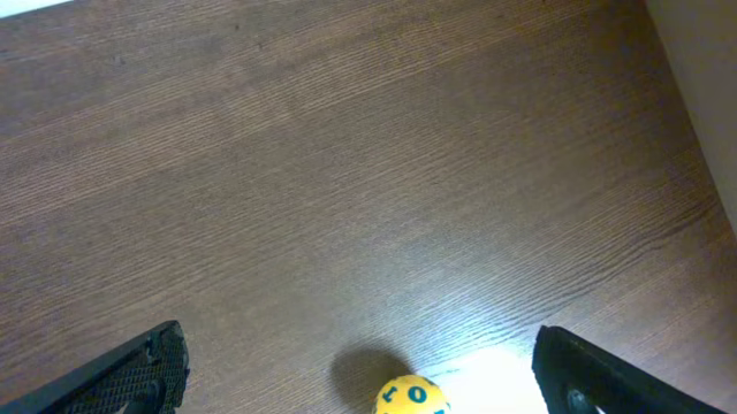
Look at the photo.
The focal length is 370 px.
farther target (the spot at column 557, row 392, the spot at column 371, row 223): the spot at column 371, row 223
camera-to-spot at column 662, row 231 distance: 16.4 inches
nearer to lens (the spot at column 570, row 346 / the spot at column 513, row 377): the spot at column 570, row 346
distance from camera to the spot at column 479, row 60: 14.8 inches
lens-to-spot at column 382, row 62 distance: 13.9 inches
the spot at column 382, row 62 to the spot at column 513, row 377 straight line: 13.0 inches
